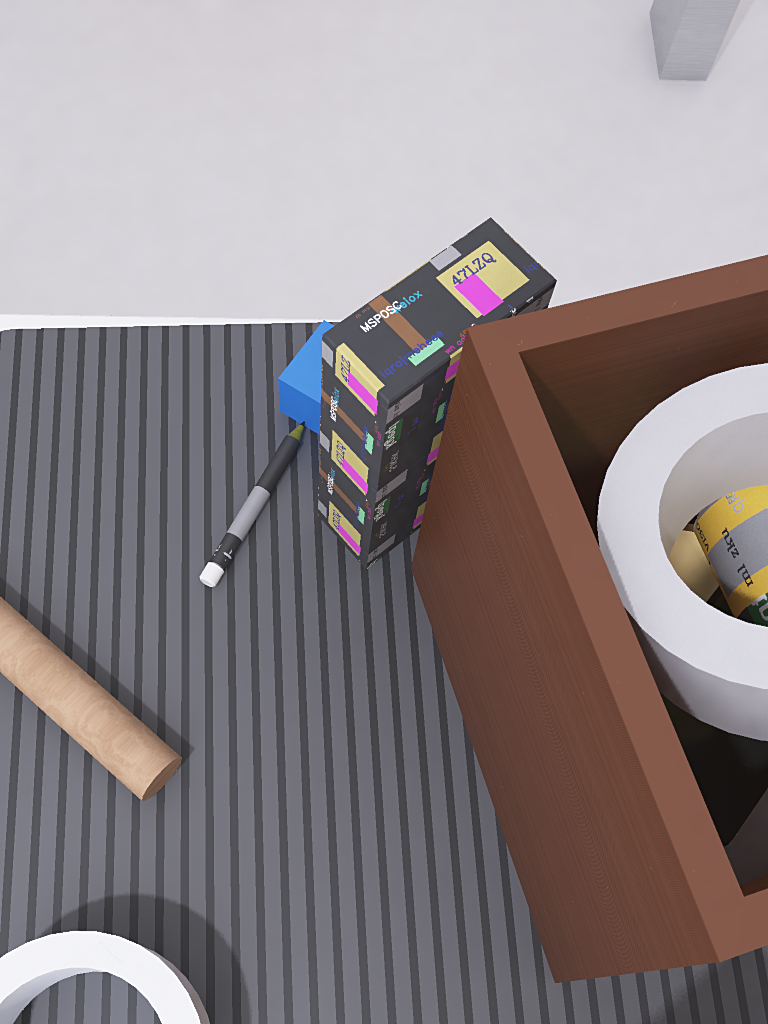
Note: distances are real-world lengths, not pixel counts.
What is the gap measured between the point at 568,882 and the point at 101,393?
13.34 inches

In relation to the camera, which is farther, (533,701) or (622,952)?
(533,701)

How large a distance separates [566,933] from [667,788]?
0.547 feet

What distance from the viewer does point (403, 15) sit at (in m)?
1.792

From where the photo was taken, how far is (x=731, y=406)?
15.08 inches

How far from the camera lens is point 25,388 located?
1.982ft

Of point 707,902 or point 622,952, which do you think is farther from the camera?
point 622,952

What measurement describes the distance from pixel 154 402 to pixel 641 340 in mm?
295

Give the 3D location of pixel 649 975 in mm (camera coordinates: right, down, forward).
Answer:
(116, 202, 510)

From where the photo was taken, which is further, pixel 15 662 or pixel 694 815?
pixel 15 662

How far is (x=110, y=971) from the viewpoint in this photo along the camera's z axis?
0.453 m

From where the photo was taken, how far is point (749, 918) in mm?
309

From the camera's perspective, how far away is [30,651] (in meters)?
0.524

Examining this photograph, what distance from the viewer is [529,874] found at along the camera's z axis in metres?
0.499

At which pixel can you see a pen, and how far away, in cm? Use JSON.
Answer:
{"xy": [251, 508], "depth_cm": 57.6}

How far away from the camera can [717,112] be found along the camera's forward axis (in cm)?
175.4

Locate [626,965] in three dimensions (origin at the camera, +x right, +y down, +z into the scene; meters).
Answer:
(0.081, 0.151, 0.391)

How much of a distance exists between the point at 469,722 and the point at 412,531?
101 millimetres
